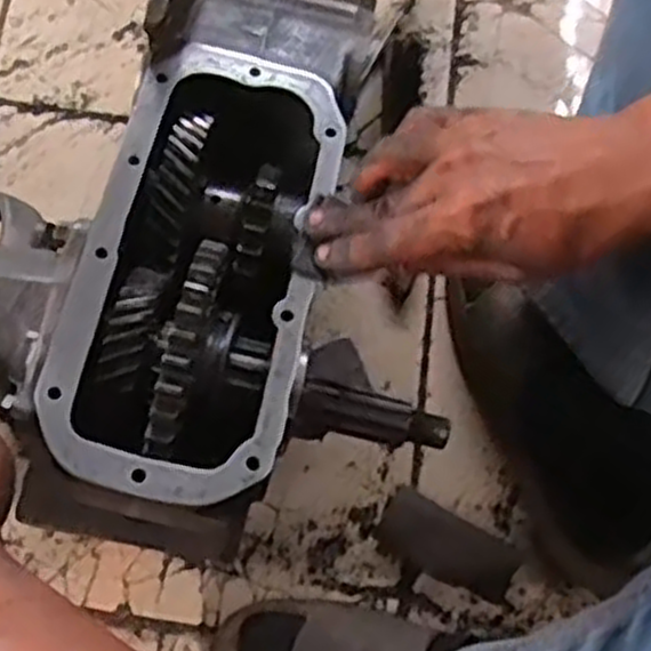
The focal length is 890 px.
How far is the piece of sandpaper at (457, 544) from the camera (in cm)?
66.6
